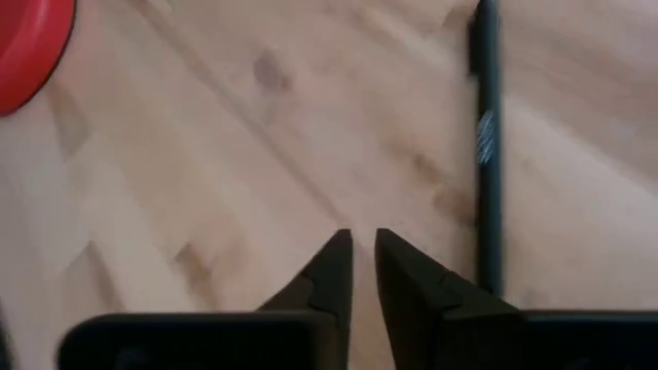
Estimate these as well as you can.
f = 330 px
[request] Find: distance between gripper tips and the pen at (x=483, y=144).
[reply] 6.9 cm in a straight line.
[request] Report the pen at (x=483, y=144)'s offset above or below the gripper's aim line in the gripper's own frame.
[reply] Move 2.3 cm up.
